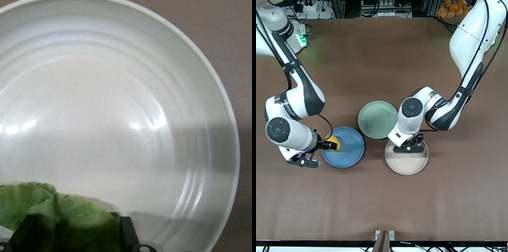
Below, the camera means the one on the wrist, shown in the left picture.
Question: Give the depth of the green lettuce at (61, 222) relative to the camera.
Answer: ~14.9 cm

Question: What's the straight-line gap from fingertip to the beige plate at (79, 108)?
Answer: ~8.8 cm

Question: Going by the picture from the wrist, should the gripper shift up or shift down to point at the green lettuce at (61, 222)?
Answer: up

Question: The gripper needs to line up with the green lettuce at (61, 222); what side-to-side move does that take?
Answer: left by 1.0 cm

